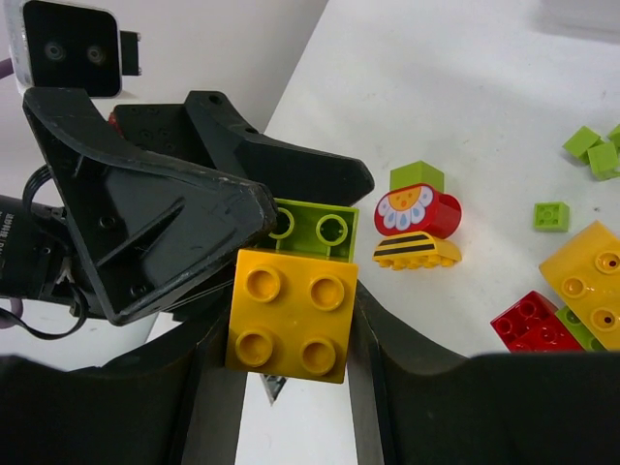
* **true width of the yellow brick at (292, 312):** 32 mm
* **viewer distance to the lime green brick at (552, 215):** 230 mm
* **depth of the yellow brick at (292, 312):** 102 mm
